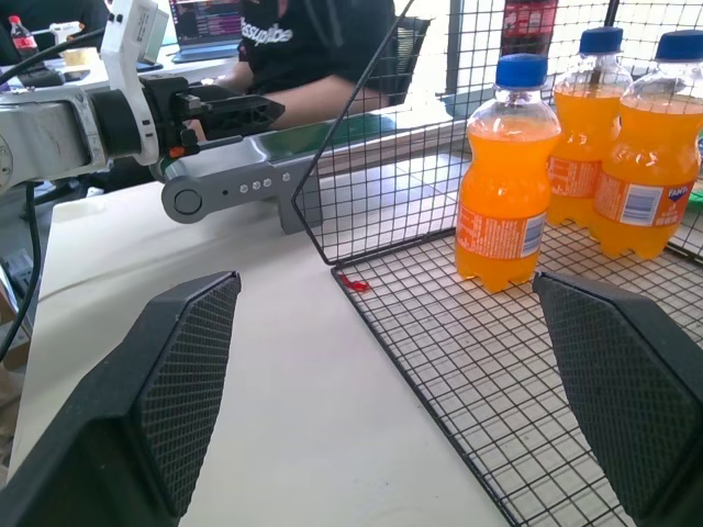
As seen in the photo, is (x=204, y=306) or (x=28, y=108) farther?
(x=28, y=108)

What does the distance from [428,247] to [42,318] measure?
330mm

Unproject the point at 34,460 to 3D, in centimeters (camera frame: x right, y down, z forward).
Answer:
(-3.7, 2.4, 5.1)

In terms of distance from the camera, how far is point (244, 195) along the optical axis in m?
0.39

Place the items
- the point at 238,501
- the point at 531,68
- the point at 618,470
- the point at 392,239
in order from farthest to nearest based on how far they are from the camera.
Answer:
the point at 392,239 > the point at 531,68 > the point at 238,501 > the point at 618,470

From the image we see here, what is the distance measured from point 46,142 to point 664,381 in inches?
14.12

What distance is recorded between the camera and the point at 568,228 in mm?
394

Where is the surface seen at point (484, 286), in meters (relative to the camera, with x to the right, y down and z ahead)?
(0.105, 0.018, 0.329)

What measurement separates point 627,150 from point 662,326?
30.8 cm

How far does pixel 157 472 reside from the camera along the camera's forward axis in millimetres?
61

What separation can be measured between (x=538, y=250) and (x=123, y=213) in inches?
17.61

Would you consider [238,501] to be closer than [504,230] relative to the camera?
Yes

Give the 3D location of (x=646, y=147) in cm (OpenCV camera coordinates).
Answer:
(21.4, -8.2, 30.6)

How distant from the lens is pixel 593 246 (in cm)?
37.0

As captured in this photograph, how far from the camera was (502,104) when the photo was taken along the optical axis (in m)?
0.27

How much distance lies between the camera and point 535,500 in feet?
0.66

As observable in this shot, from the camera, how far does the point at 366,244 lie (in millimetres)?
400

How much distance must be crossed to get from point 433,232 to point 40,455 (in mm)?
373

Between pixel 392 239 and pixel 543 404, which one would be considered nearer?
pixel 543 404

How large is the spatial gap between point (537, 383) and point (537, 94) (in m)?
0.18

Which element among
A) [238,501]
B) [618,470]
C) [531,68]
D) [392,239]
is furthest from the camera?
[392,239]

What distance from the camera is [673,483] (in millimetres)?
60

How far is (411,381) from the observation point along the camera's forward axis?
0.26m
